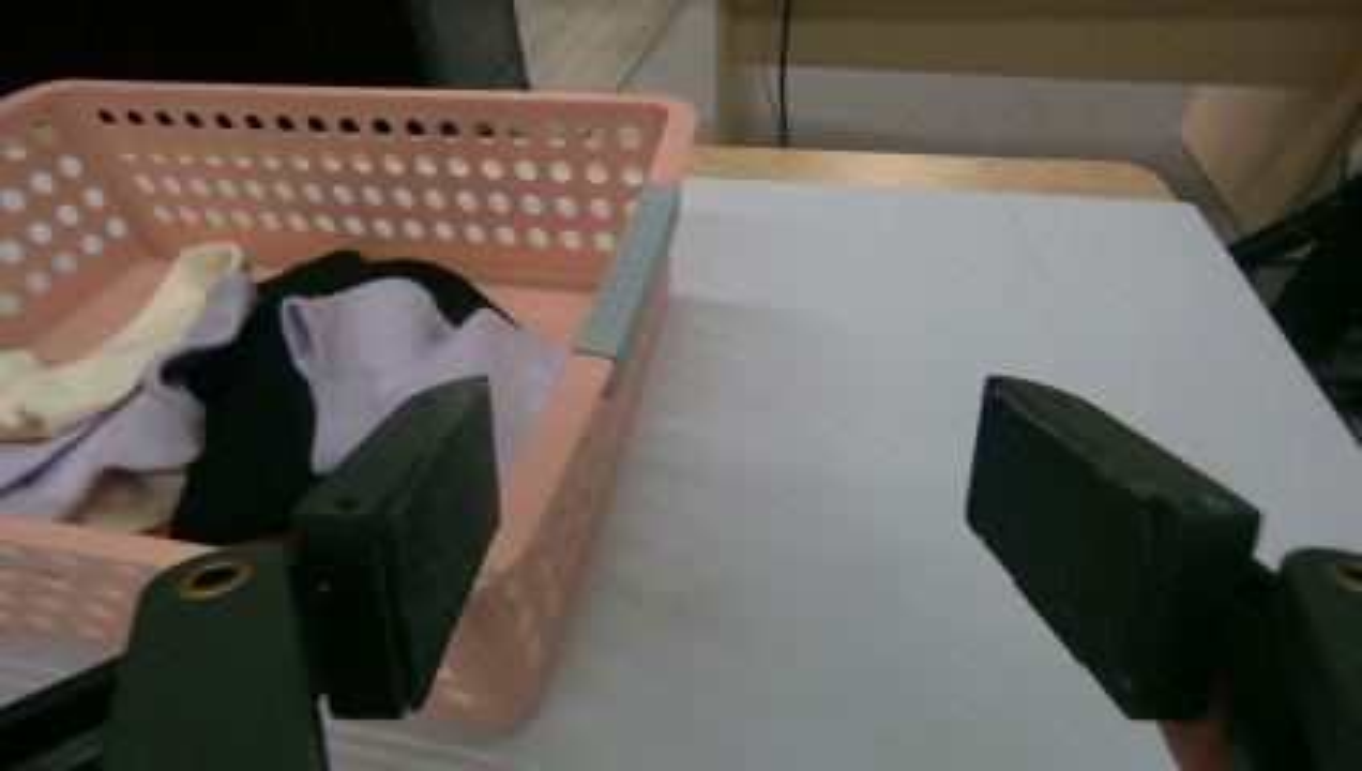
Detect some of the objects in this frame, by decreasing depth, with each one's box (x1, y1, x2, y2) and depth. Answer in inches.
- pink plastic basket: [0, 84, 694, 726]; 11.7 in
- cream sock: [0, 241, 247, 440]; 9.3 in
- lavender sock: [279, 279, 569, 479]; 9.2 in
- cream sock: [71, 469, 186, 533]; 8.6 in
- lavender sock: [0, 273, 254, 520]; 8.4 in
- black sock: [170, 251, 495, 546]; 8.0 in

